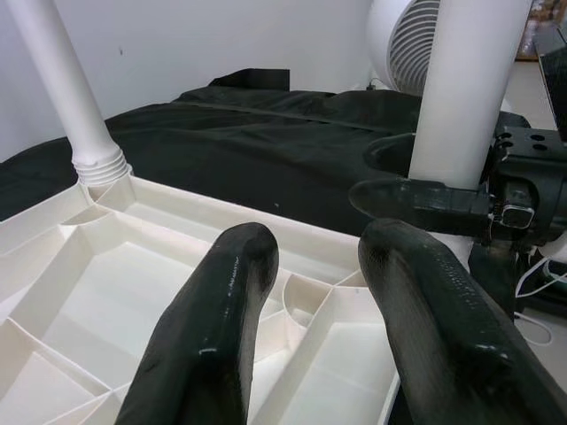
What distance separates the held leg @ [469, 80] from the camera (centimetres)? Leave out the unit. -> 18
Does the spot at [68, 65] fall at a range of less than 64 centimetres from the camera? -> yes
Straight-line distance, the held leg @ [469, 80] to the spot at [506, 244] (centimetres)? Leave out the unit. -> 9
